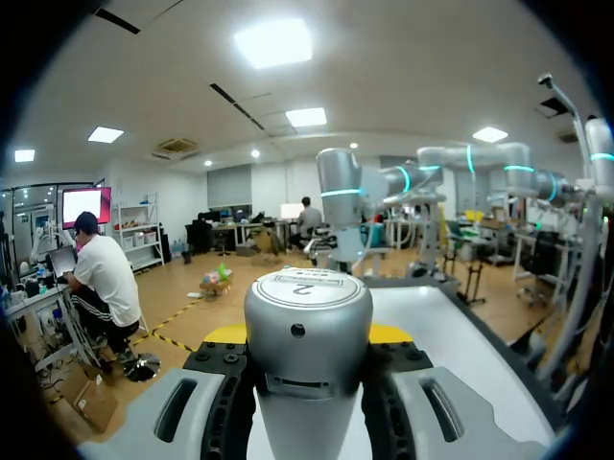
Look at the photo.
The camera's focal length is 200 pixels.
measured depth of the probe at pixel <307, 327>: 5.8 centimetres.
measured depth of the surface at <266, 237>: 378.8 centimetres.
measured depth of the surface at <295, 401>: 6.2 centimetres.
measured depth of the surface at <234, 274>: 333.2 centimetres.
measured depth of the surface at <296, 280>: 8.0 centimetres.
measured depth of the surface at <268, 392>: 6.6 centimetres.
